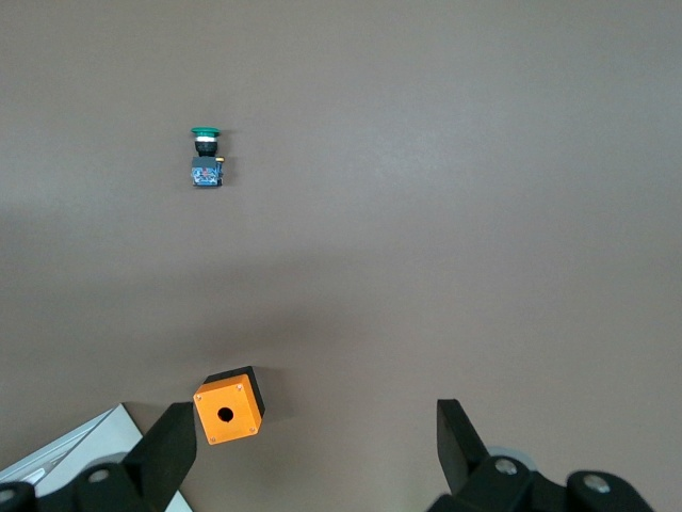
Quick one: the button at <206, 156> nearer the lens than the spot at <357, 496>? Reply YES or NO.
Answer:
YES
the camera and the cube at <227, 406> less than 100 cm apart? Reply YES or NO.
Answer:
YES
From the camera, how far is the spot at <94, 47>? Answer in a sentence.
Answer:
Seen from the camera, the spot at <94, 47> lies at a depth of 56.1 cm.
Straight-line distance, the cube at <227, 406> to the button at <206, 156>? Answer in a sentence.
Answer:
The Euclidean distance from the cube at <227, 406> to the button at <206, 156> measures 34.9 cm.
